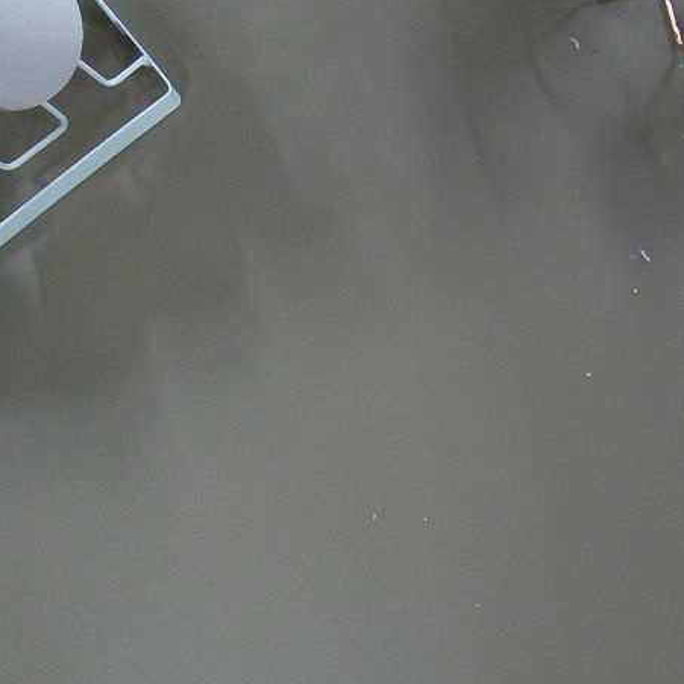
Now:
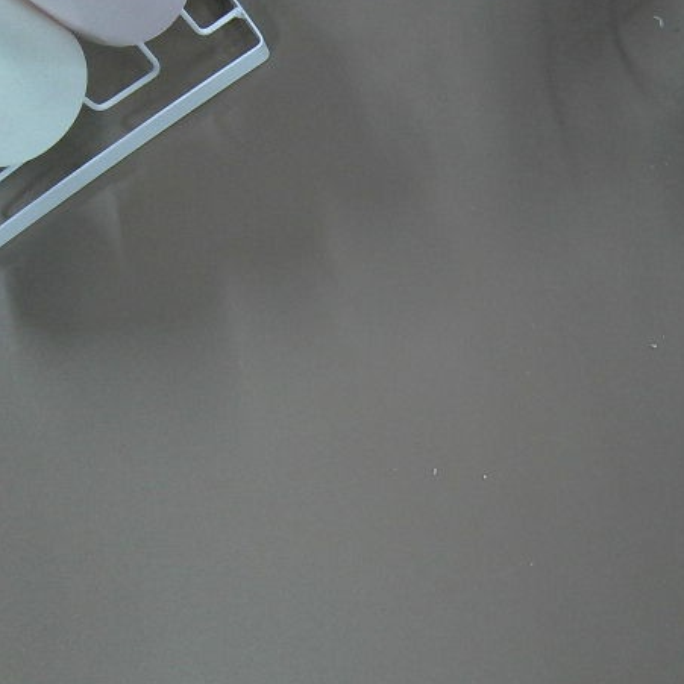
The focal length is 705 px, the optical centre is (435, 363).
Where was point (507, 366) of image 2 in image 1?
[441, 404]
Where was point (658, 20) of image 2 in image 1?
[575, 42]
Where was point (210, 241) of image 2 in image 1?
[131, 296]
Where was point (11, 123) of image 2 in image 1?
out of view
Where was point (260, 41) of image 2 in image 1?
[169, 88]
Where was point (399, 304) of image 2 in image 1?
[328, 348]
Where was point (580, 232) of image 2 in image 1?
[507, 263]
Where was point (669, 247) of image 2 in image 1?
[598, 273]
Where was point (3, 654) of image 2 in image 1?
out of view
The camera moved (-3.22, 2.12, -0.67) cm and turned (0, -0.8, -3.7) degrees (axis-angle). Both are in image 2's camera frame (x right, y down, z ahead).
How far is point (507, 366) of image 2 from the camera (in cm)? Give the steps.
Match in image 1: (441, 404)
Lens distortion: small
Corrected for the turn = (441, 404) rotated by (0, 0.8, 3.7) degrees = (448, 405)
Disparity in x = 448 - 507 = -59 px
Pixels from centre = 448 - 435 = 13 px
Depth = (focal length * move right - pixels from centre * move ahead) / disparity = (705 * (-3.22) - 13 * (-0.67)) / (-59) = (-2270.1 - (-8.71)) / (-59) = -2261.39 / (-59) = 38.3 cm
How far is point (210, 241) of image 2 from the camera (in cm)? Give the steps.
Match in image 1: (131, 296)
Lens distortion: small
Corrected for the turn = (131, 296) rotated by (0, 0.8, 3.7) degrees = (148, 277)
Disparity in x = 148 - 210 = -62 px
Pixels from centre = 148 - 435 = -287 px
Depth = (focal length * move right - pixels from centre * move ahead) / disparity = (705 * (-3.22) - (-287) * (-0.67)) / (-62) = (-2270.1 - 192.29) / (-62) = -2462.39 / (-62) = 39.7 cm
